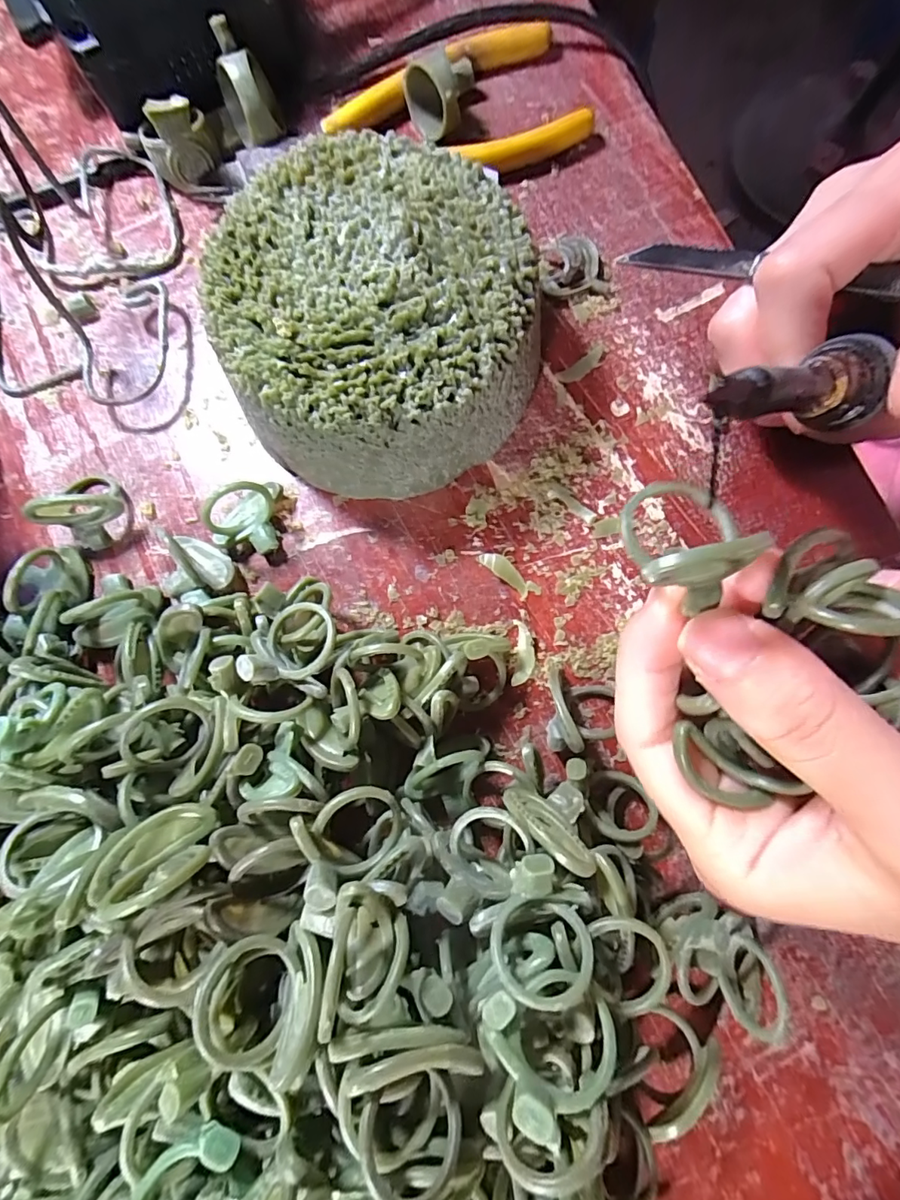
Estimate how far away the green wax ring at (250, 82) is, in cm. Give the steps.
Edges: (220, 14), (264, 147)
Physical span: about 5.3 cm
Span in the image = sqrt((264 - 220)^2 + (147 - 14)^2) = 140 px
Focal length: about 500 px
Depth = focal length * physical span / span in the image = 500 * 5.3 / 140 = 18.9 cm
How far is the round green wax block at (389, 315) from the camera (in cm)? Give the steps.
Edges: (369, 130), (369, 500)
Physical span: about 12.3 cm
Span in the image = 500 - 130 = 370 px
Depth = focal length * physical span / span in the image = 500 * 12.3 / 370 = 16.6 cm
